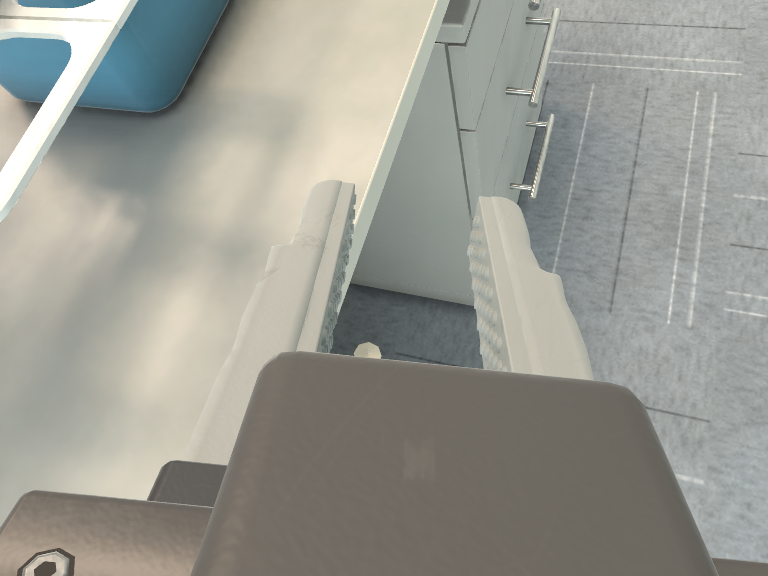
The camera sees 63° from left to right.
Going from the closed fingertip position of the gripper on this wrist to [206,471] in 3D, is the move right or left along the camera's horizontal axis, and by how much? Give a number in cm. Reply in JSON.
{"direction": "left", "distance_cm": 2.9}

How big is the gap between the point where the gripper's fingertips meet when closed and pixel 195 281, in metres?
0.170

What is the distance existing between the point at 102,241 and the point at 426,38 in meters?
0.207

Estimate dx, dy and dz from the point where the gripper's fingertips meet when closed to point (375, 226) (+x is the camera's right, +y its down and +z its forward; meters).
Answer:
(-0.020, -0.073, 0.771)

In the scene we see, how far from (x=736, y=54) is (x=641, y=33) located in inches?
7.25

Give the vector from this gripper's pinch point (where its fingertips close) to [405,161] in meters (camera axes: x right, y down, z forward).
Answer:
(0.018, -0.135, 0.601)

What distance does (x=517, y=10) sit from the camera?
794mm

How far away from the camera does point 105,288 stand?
0.314 metres

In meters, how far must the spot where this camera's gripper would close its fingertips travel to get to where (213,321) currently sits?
0.156

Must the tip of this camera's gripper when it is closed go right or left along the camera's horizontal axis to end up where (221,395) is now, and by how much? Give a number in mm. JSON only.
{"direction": "left", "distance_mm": 31}

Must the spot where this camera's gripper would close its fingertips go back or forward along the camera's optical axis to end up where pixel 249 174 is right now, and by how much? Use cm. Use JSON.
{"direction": "forward", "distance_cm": 16.1}

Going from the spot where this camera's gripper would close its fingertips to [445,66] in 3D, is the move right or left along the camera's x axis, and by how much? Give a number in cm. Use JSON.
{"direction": "right", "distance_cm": 5.2}

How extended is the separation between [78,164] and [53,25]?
15.3cm

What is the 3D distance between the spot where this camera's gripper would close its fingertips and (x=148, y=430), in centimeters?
17.3

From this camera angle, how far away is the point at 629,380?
3.223ft

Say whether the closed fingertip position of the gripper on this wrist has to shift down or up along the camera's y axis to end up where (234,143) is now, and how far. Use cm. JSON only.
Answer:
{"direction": "up", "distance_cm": 5.9}

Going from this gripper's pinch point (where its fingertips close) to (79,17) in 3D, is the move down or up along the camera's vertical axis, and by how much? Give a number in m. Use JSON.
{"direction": "up", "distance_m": 0.074}

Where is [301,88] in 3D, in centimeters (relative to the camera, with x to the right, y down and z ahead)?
(-4.6, -11.1, 35.0)

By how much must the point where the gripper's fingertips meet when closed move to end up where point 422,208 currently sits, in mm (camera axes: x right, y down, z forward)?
(44, -89, 687)

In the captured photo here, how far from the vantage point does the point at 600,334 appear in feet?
3.362
